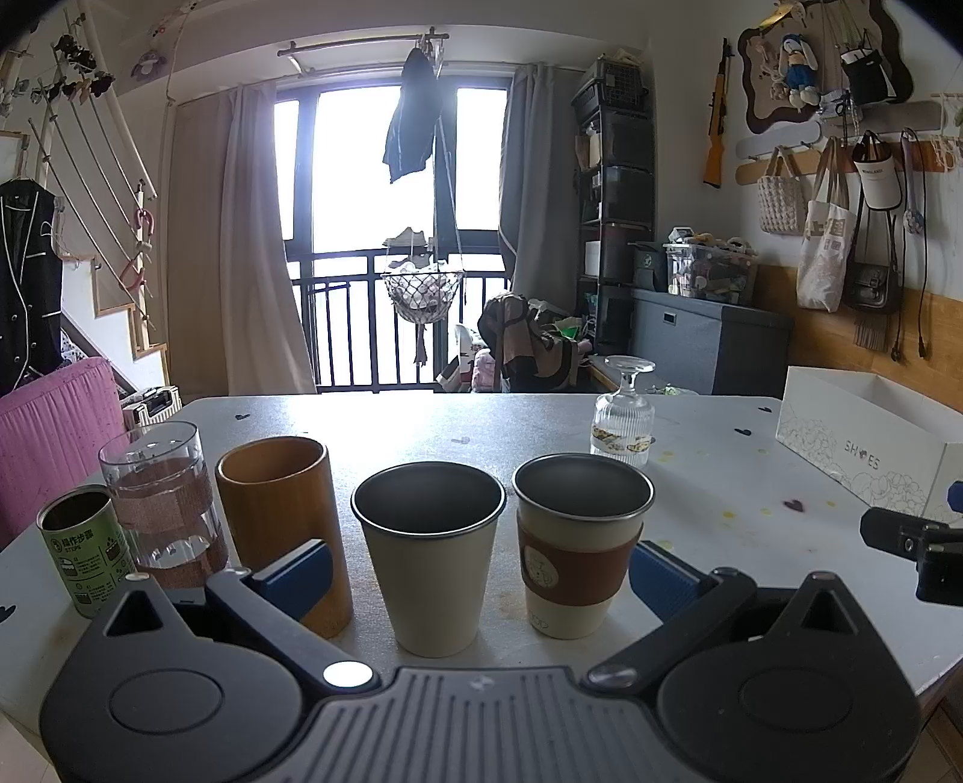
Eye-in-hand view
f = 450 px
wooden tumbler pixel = <280, 512>
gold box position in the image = No gold box in view.
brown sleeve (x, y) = <585, 577>
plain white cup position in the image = <429, 542>
